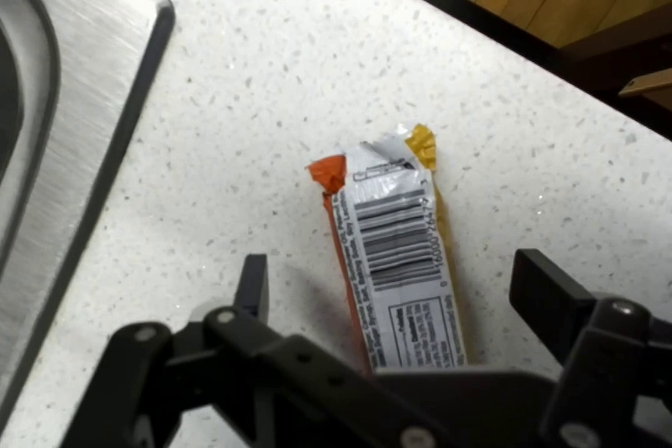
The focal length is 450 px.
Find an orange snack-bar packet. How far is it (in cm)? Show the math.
Position in the image: (382, 198)
Edges: (340, 261), (449, 242)
Span in the image = sqrt((449 - 340)^2 + (261 - 242)^2) = 111 px
Real span: about 3.8 cm
Distance from the camera = focal length * real span / span in the image = 450 * 3.8 / 111 = 15.4 cm
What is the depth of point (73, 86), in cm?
18.6
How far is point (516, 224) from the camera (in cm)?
17.1
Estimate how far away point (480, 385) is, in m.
0.09
